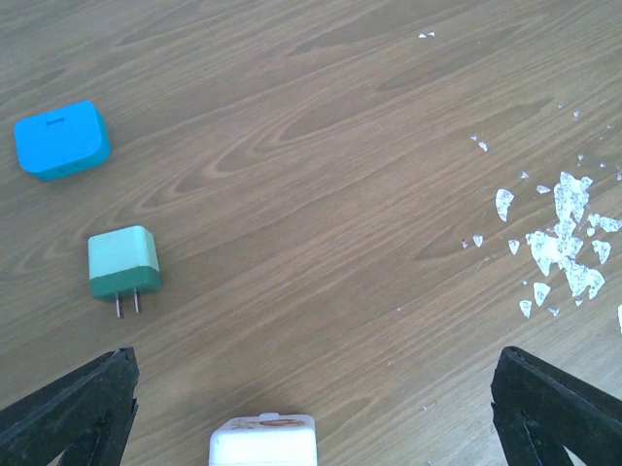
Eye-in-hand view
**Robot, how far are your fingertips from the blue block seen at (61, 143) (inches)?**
Around 12 in.

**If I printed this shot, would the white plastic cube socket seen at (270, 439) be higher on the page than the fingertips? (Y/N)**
N.

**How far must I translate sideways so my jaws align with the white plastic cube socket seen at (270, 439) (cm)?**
2 cm left.

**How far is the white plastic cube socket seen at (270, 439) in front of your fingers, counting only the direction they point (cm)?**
Around 6 cm.

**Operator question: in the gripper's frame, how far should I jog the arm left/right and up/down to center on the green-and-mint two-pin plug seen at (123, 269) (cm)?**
13 cm left / 6 cm down.

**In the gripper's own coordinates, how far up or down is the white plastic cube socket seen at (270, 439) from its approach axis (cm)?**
11 cm down.

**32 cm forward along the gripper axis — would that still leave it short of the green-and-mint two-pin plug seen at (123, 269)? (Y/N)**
N.

